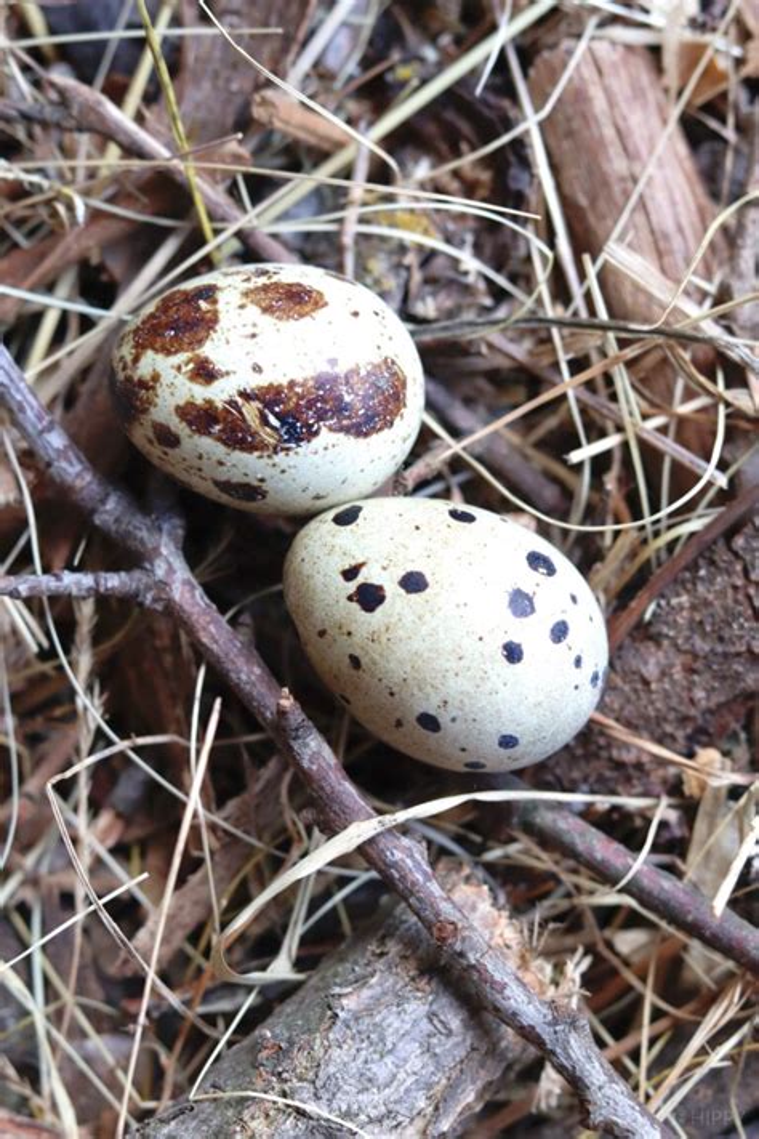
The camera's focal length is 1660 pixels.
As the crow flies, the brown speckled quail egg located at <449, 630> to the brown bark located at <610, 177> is 5.9 centimetres.
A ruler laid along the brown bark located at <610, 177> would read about 4.5 centimetres.
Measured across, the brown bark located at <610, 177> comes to 1.5 centimetres.
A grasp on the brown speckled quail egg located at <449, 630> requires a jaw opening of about 2.3 centimetres.
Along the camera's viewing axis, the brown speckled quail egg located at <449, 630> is 14.7 centimetres out.
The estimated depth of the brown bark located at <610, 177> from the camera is 17.7 centimetres.
